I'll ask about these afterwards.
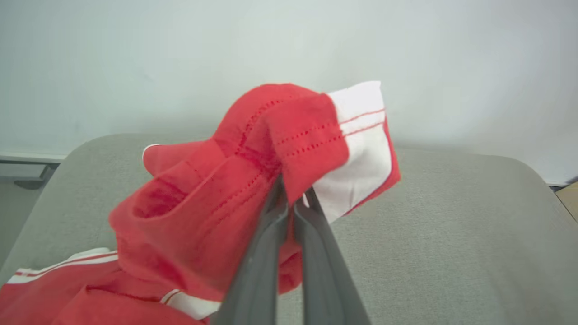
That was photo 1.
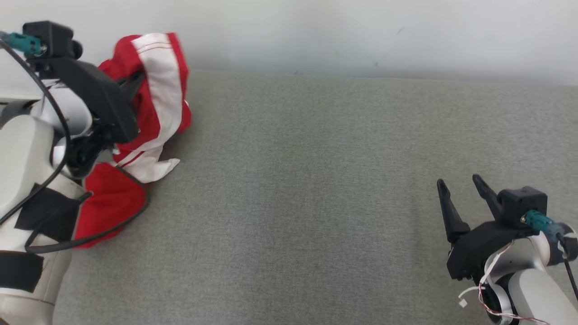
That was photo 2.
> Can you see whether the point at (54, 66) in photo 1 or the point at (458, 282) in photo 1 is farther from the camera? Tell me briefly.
My answer is the point at (54, 66) in photo 1.
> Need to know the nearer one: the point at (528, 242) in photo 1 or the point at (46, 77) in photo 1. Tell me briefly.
The point at (528, 242) in photo 1 is closer to the camera.
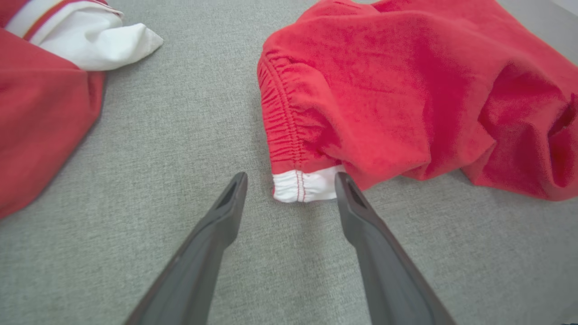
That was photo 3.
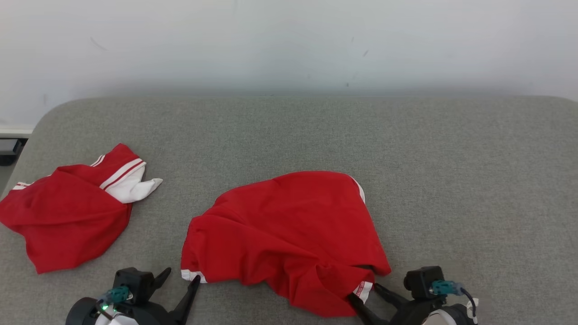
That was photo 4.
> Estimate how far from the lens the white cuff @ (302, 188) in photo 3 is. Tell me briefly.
10.8 cm from the camera.
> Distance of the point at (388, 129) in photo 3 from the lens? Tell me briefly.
Roughly 11.0 cm from the viewpoint.
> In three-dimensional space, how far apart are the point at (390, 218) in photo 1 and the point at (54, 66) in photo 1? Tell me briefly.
~67.2 cm
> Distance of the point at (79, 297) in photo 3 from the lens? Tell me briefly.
Somewhere near 10.1 cm.
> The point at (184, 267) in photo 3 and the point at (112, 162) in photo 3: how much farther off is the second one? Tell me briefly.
Approximately 6.9 cm.
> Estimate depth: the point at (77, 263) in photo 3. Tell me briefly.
It's 10.7 cm away.
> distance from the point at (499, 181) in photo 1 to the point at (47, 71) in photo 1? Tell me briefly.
They're about 95.6 cm apart.
